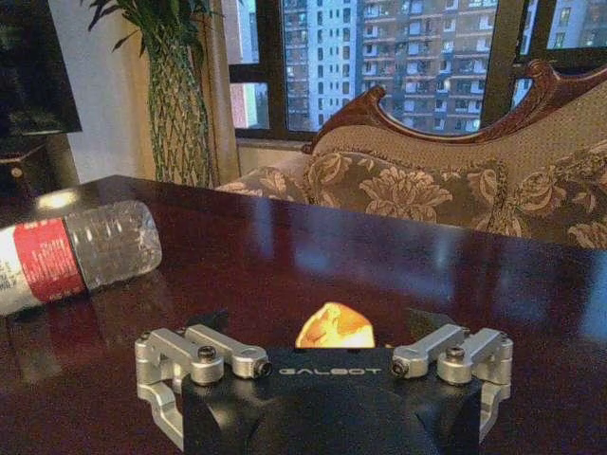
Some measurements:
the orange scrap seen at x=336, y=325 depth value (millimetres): 207
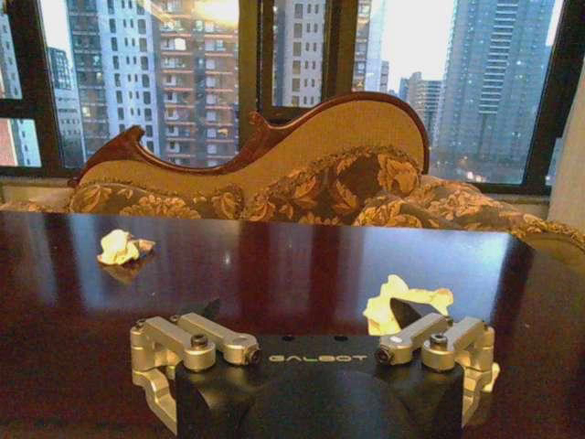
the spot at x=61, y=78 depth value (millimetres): 2082
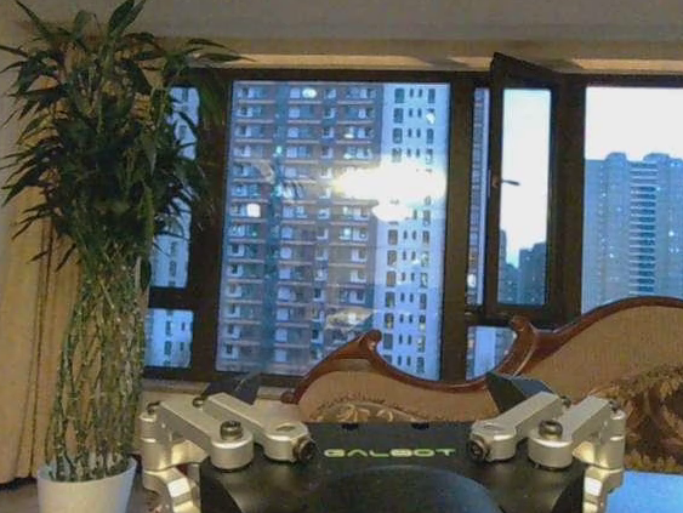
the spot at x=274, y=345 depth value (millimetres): 2371
